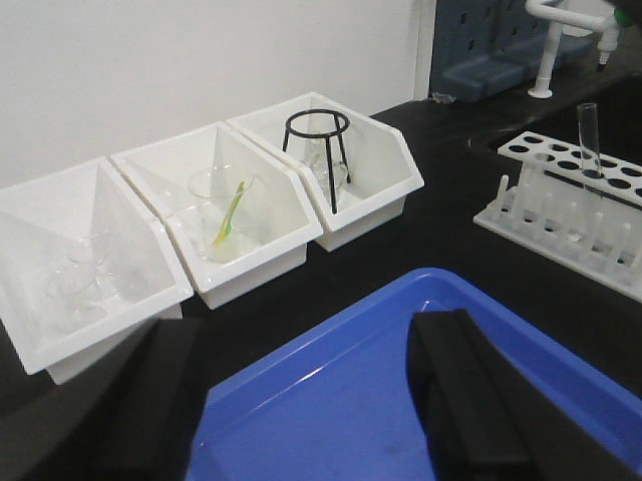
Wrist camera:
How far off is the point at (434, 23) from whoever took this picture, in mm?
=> About 907 mm
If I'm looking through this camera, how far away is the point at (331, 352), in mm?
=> About 483 mm
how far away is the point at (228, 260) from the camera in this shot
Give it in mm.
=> About 616 mm
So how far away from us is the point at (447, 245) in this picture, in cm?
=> About 62.2 cm
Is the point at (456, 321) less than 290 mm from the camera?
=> Yes
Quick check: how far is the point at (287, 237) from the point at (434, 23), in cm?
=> About 58.5 cm
